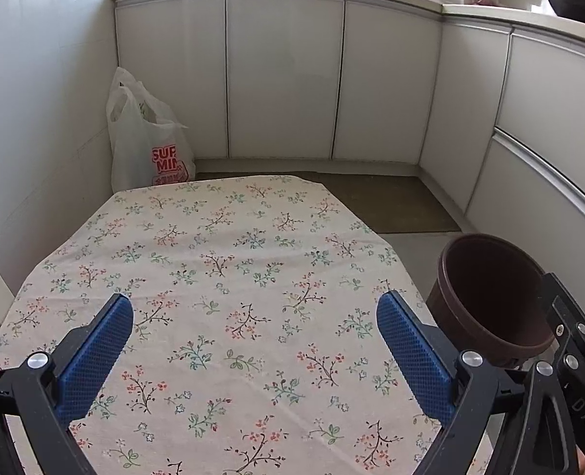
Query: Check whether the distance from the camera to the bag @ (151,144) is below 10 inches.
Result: No.
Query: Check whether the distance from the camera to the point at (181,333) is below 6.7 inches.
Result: No.
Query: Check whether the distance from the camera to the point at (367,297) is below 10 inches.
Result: No.
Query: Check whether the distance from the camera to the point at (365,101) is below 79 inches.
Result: Yes.
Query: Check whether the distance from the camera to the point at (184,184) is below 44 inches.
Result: Yes.
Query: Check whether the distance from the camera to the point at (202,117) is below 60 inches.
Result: Yes.
